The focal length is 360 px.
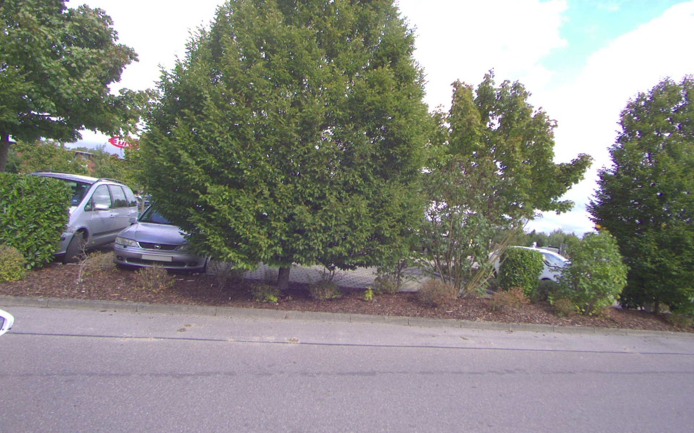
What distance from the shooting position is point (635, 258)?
28.0 feet

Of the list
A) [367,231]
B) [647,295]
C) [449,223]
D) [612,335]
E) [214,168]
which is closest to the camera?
[214,168]

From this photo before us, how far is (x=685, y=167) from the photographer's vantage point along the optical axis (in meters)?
7.89

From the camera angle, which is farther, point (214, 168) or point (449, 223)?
point (449, 223)

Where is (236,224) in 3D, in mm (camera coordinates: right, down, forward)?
(-1459, -17, 4634)

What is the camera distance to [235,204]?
15.8 ft

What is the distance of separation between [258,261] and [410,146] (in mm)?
2784

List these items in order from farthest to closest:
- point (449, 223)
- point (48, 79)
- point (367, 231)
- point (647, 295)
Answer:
point (647, 295) → point (48, 79) → point (449, 223) → point (367, 231)

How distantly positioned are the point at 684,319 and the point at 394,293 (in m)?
6.93

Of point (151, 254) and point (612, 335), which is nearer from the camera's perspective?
point (151, 254)

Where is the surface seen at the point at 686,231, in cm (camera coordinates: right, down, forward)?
(744, 11, 786)

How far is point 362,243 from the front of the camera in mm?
5450

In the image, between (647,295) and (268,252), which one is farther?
(647,295)

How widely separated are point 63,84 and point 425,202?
866 centimetres

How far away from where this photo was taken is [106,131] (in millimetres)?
9553

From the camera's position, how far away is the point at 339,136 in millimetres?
5171

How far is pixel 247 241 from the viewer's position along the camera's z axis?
4922 mm

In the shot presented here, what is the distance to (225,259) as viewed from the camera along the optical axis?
186 inches

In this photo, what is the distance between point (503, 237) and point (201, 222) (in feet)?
18.4

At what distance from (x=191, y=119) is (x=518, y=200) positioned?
9191 mm

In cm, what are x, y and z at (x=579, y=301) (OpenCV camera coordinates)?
(498, 156, 768)

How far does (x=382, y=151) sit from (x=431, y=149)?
5.97 ft

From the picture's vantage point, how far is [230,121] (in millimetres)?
4676
